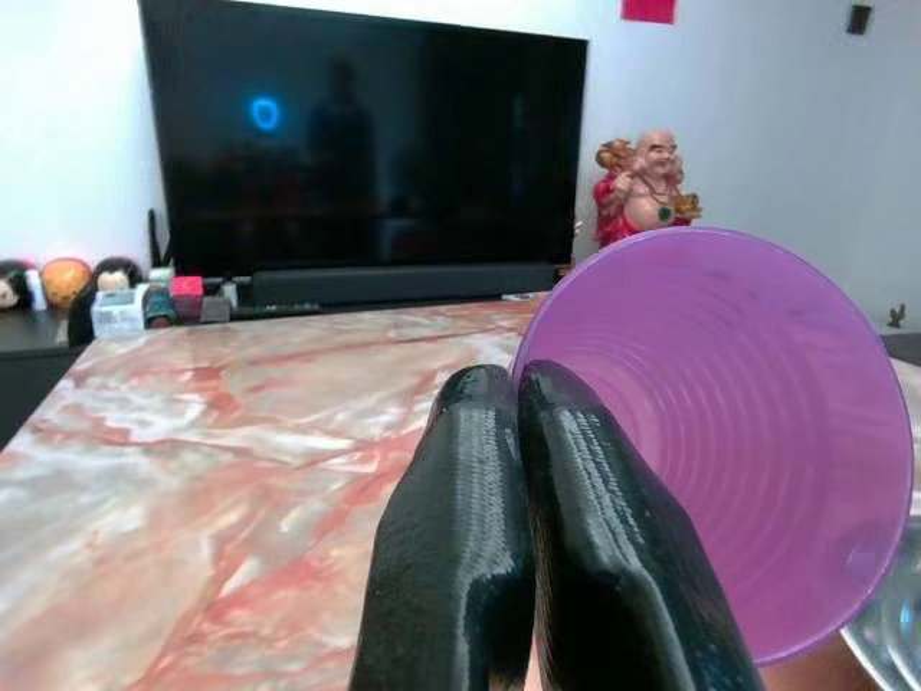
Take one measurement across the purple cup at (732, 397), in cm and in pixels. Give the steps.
Physical size ≈ 7.4 cm
Edges: (606, 249), (884, 575)
Apparent size = √((884 − 606)² + (575 − 249)²) = 428 px
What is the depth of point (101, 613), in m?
0.283
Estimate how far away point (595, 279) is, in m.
0.120
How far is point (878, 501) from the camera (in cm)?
10.5
